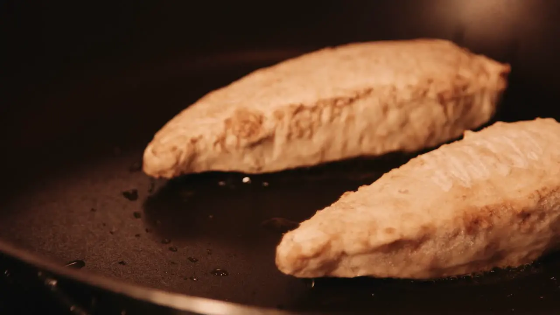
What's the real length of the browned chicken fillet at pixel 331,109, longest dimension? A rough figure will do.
14 centimeters.

